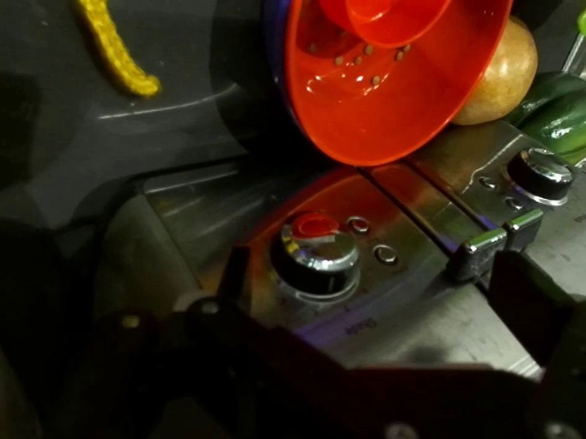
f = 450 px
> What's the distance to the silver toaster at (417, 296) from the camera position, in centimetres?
17.7 cm
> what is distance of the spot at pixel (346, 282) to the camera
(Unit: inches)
6.6 in
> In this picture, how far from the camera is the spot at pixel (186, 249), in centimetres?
17.0 cm
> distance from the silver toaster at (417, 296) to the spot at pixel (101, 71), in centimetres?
15.8 cm
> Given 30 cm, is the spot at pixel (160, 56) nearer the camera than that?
yes
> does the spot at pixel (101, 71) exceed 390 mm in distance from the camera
no
